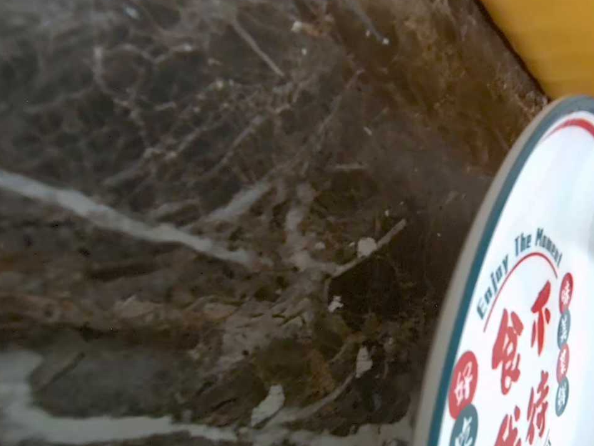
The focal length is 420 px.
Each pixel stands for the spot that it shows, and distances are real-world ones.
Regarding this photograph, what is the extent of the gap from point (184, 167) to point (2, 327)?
0.151ft

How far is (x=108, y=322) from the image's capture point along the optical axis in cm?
10.3

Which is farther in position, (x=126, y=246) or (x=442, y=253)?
(x=442, y=253)

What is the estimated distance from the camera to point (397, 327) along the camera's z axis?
16.0cm

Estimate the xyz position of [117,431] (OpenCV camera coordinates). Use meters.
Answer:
(-0.038, 0.044, 0.104)

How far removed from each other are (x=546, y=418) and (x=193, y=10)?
0.191 metres

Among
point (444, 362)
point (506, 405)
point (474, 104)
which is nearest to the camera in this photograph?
point (444, 362)

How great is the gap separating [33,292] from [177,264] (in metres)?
0.027

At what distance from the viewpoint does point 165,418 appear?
4.30 inches

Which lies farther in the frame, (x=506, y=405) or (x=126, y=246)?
(x=506, y=405)

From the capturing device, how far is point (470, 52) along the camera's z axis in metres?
0.190

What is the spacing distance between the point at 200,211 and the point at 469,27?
0.152m

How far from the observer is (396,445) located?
159 mm

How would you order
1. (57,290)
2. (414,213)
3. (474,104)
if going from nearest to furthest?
(57,290) → (414,213) → (474,104)

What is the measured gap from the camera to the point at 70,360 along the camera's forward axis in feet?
0.326

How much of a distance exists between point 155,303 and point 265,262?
0.098ft

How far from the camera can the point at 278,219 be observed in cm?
12.9

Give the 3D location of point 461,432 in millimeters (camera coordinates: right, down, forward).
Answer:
(47, 57, 109)

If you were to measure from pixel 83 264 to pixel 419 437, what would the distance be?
0.076 meters

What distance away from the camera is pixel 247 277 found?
0.123 m

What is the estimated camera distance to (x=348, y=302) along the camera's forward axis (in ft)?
0.474

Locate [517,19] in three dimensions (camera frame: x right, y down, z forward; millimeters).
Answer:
(97, -85, 176)
